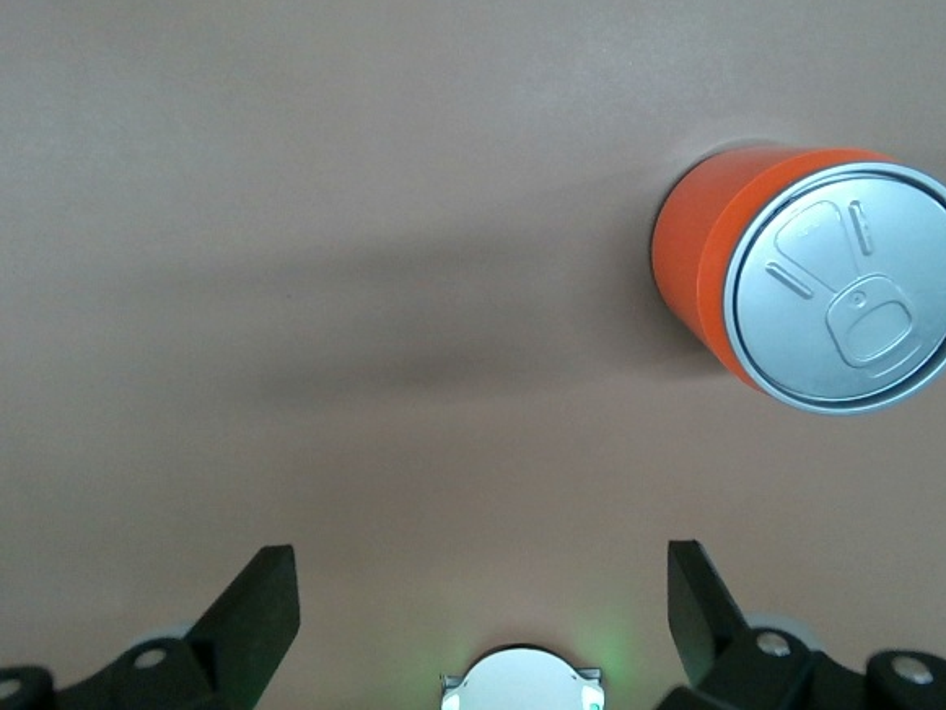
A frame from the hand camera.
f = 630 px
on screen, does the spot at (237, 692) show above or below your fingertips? In the image, the spot at (237, 692) is below the fingertips.
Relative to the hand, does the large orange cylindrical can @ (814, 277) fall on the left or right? With respect to the fingers, the large orange cylindrical can @ (814, 277) is located on the right.
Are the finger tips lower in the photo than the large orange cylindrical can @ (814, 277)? Yes.
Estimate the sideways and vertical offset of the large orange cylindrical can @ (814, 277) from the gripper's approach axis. To line the gripper up with the large orange cylindrical can @ (814, 277) in its own frame, it should move 19.6 cm right and 6.0 cm up.
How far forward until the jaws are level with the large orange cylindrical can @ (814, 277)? Ignoring sideways offset, the large orange cylindrical can @ (814, 277) is ahead of the fingertips along the approach axis by 23.8 cm.
